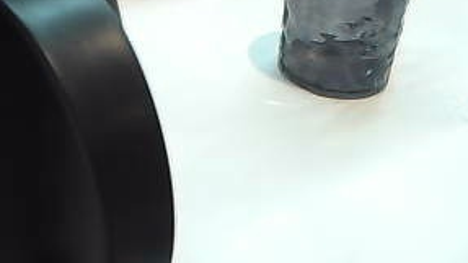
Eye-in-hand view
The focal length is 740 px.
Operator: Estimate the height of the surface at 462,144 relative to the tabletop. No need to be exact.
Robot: around 0 cm
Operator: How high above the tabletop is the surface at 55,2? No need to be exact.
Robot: around 15 cm
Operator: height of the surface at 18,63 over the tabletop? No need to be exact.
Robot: around 13 cm
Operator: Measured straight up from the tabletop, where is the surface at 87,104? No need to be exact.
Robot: around 13 cm
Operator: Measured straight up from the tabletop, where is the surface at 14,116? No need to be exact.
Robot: around 11 cm
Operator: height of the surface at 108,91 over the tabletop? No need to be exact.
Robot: around 13 cm
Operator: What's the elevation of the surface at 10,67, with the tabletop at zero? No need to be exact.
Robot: around 13 cm
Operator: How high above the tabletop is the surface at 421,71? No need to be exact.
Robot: around 0 cm
